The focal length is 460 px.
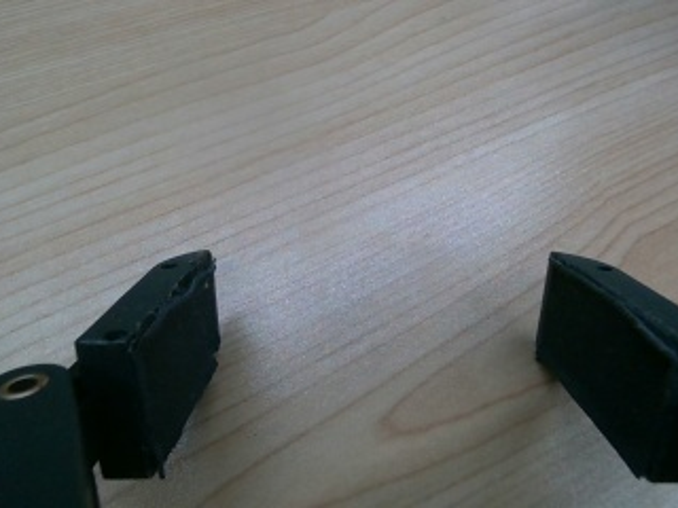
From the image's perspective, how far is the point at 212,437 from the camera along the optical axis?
9.5cm

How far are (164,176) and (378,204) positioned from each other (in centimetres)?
6.0

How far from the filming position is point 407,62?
151 millimetres

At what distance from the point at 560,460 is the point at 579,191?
2.79 inches

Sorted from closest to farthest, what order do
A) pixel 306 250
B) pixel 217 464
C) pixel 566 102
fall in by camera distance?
pixel 217 464 < pixel 306 250 < pixel 566 102

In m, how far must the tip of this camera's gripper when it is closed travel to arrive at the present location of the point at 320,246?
0.016

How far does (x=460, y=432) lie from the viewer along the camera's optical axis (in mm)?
96

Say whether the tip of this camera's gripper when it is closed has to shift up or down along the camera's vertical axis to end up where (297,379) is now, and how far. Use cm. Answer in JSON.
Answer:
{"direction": "down", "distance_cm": 2.0}

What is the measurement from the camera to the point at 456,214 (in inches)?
4.82

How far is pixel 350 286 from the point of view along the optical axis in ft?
0.367

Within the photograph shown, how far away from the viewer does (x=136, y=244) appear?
11.7cm

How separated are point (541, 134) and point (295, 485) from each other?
0.380ft

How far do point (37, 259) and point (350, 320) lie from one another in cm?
8.0

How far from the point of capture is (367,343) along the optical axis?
0.105 meters

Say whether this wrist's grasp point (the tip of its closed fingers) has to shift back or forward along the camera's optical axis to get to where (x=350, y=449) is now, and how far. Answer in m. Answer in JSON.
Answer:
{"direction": "back", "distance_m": 0.019}

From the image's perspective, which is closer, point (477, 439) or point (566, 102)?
point (477, 439)

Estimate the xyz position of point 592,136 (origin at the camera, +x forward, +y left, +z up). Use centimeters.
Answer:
(13.6, -7.5, 3.5)

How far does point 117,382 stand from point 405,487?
0.060 m

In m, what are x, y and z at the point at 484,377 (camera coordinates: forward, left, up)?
(0.102, -0.032, -0.027)

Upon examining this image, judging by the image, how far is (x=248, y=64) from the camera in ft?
0.492

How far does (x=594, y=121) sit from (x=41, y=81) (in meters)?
0.174

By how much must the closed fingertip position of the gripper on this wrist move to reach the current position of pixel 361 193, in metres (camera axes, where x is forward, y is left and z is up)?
(0.011, 0.002, 0.024)

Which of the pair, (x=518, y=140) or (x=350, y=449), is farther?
(x=518, y=140)

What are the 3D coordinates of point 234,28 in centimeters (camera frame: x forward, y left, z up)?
(15.9, 3.7, 7.9)

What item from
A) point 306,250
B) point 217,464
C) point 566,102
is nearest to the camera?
point 217,464

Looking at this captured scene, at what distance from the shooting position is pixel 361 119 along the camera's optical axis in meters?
0.138

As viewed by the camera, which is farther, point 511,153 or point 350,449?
point 511,153
